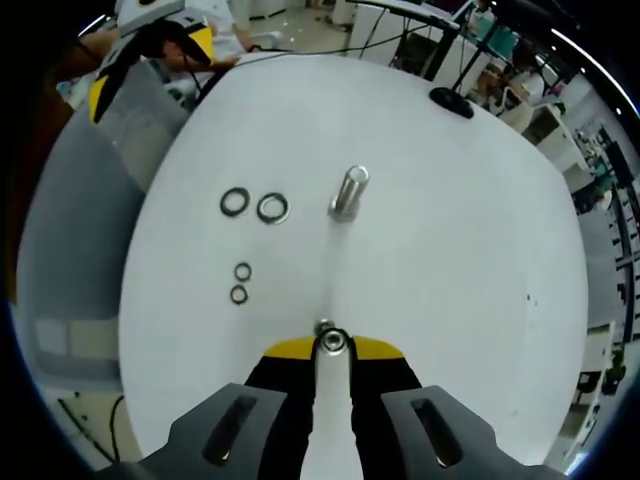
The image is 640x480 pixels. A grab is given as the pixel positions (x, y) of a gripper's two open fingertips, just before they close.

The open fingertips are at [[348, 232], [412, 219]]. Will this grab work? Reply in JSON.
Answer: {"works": false, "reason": "misses"}

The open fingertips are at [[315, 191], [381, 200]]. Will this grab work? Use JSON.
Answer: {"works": true}

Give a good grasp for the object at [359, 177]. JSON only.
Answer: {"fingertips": [[316, 201], [381, 188]]}

